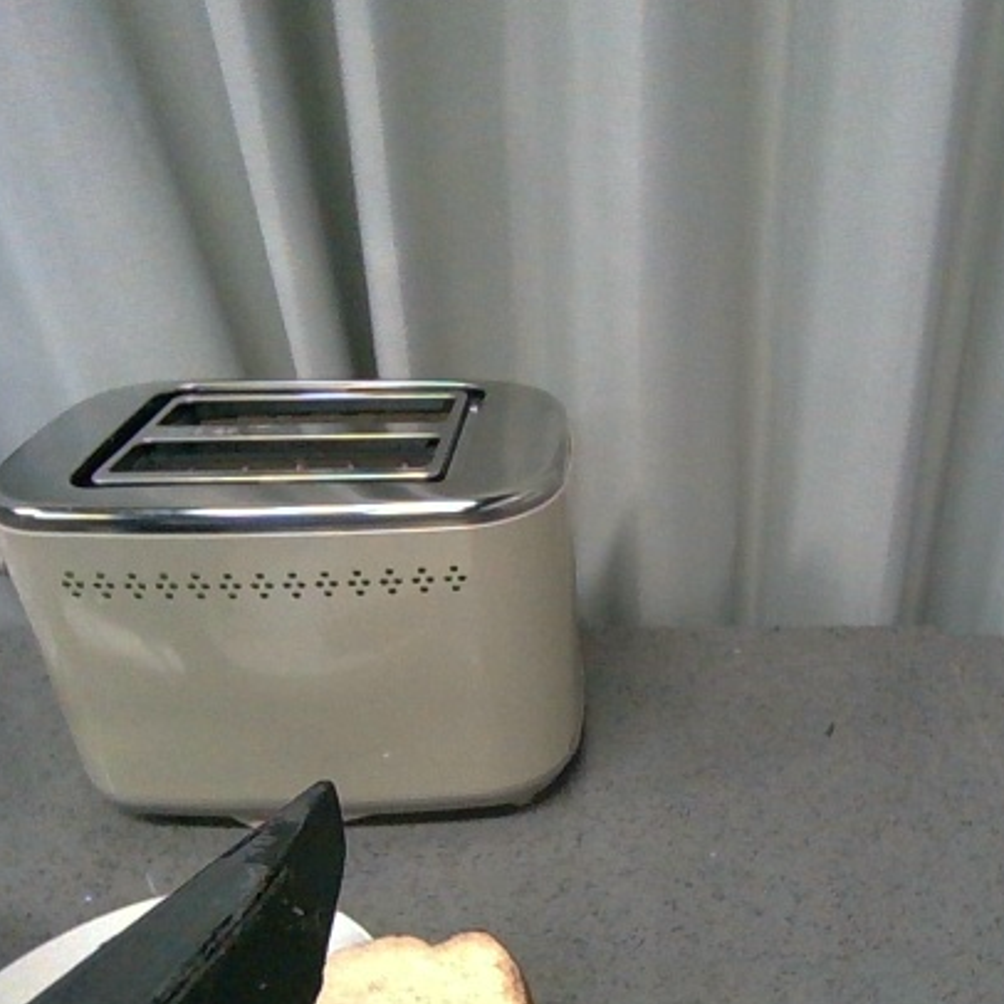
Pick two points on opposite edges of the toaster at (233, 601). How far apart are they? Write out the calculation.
True size: about 23.8 cm
Edges: (27, 608), (573, 590)
Size in the image = sqrt((573 - 27)^2 + (608 - 590)^2) = 546 px
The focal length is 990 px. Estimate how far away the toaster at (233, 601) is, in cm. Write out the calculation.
Distance = focal length * true size / size in the image = 990 * 23.8 / 546 = 43.2 cm
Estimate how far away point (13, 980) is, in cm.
40.5
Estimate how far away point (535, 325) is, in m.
0.621
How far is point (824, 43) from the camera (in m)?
0.511
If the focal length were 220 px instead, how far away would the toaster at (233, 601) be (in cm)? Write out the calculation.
Distance = focal length * true size / size in the image = 220 * 23.8 / 546 = 9.6 cm
